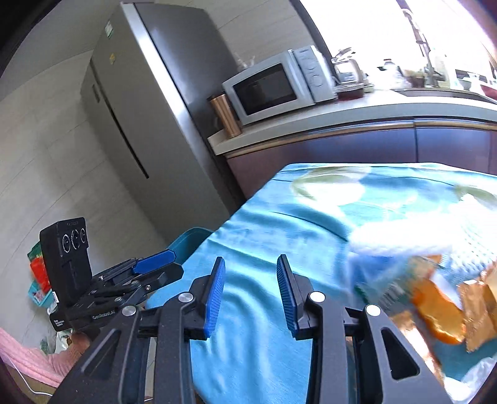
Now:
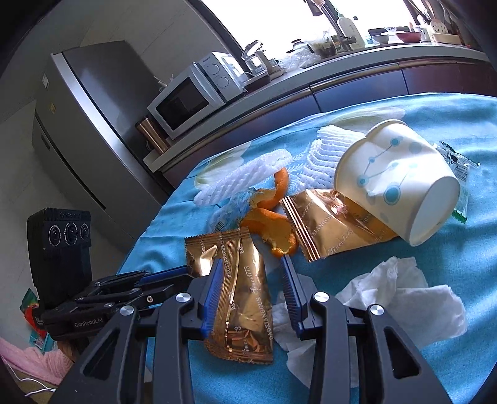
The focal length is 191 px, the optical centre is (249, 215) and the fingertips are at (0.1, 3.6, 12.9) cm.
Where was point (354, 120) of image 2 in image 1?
[481, 193]
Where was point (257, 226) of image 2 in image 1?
[418, 297]
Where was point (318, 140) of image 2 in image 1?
[459, 207]
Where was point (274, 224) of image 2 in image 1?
[442, 304]
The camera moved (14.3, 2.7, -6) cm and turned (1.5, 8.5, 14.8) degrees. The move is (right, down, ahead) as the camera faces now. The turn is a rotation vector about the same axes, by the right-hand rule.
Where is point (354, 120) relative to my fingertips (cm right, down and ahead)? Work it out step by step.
Match in image 1: (481, 193)
Lens distortion: too large to triangulate
Estimated depth ≈ 22.9 cm
Right of the camera ≈ 15.7 cm
Down from the camera ≈ -14.2 cm
Offset = (right, down, depth) - fingertips = (15.7, -14.2, 22.9) - (0.1, 3.6, 12.9) = (15.6, -17.8, 10.0) cm
Would closing now pinch that exact spot? no
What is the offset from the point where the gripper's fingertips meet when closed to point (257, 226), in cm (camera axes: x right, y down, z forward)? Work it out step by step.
Match in image 1: (418, 297)
Lens distortion: too large to triangulate
Estimated depth ≈ 17.9 cm
Right of the camera = (x - centre x) · depth / focal length = (257 - 249) · 17.9 / 191 = 0.7 cm
Down from the camera = (y - centre y) · depth / focal length = (226 - 215) · 17.9 / 191 = 1.0 cm
Offset = (right, down, depth) - fingertips = (0.7, 1.0, 17.9) - (0.1, 3.6, 12.9) = (0.6, -2.6, 5.0) cm
Would closing now pinch that exact spot? no
